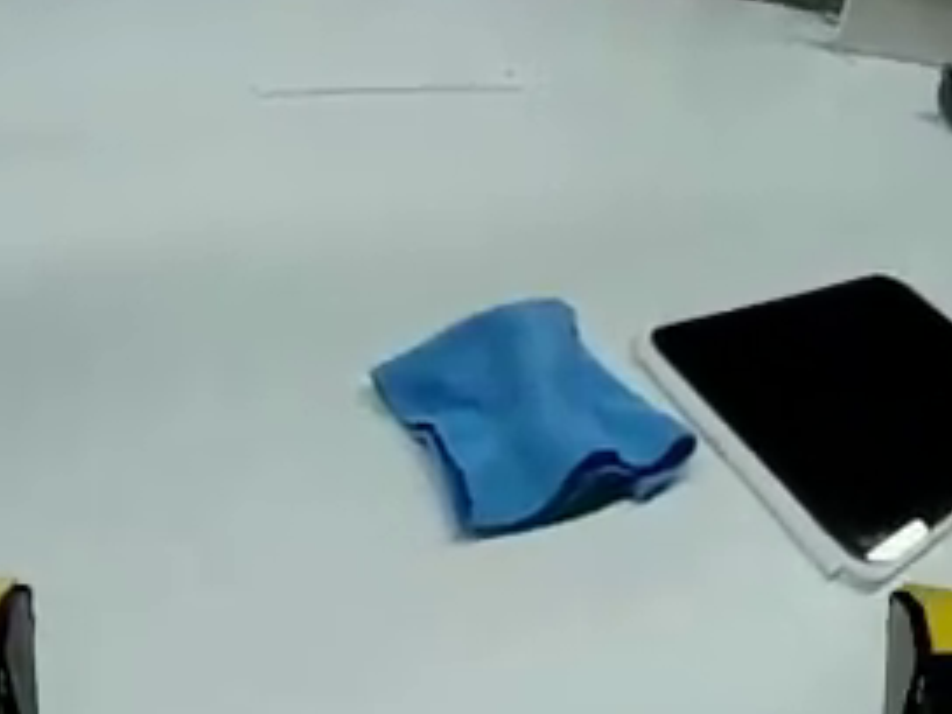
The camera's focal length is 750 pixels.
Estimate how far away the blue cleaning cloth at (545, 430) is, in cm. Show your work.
Actual span: about 9.2 cm
Edges: (475, 315), (593, 510)
Span in the image = sqrt((593 - 475)^2 + (510 - 315)^2) = 228 px
Distance = focal length * actual span / span in the image = 750 * 9.2 / 228 = 30.3 cm
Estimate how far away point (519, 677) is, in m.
0.213
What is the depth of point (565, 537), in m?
0.259
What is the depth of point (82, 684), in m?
0.190
